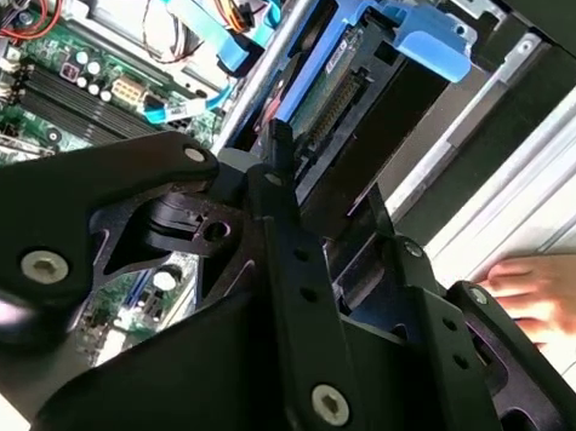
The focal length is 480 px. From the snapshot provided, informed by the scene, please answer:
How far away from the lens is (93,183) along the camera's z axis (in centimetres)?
8.6

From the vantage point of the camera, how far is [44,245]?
0.07m

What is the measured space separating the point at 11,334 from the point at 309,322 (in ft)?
0.14

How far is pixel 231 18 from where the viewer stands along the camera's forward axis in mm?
269

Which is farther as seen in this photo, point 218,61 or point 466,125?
point 466,125

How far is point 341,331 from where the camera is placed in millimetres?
79

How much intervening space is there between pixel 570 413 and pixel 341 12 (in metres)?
0.12

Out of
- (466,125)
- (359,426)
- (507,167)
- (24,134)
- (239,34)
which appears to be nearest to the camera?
(359,426)

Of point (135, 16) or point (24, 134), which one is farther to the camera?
point (24, 134)

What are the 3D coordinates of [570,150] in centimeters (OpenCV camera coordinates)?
(22.9, -5.2, 38.5)

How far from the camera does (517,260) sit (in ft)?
1.42

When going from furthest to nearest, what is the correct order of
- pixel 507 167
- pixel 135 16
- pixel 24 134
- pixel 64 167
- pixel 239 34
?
pixel 507 167 → pixel 24 134 → pixel 135 16 → pixel 239 34 → pixel 64 167

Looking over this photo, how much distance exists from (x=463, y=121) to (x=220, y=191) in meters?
0.13

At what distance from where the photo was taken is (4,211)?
0.233ft

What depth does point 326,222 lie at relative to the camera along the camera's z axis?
0.14 metres

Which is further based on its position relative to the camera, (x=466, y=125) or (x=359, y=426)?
(x=466, y=125)

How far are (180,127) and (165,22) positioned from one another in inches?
2.90

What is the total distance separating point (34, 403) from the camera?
0.201 ft

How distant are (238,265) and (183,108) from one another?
0.717ft

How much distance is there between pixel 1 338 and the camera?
2.53 inches

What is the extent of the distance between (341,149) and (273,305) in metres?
0.06

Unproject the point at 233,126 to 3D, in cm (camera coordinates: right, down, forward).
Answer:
(-2.4, -3.9, 21.1)

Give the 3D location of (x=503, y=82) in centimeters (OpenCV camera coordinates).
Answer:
(8.5, -5.2, 18.6)
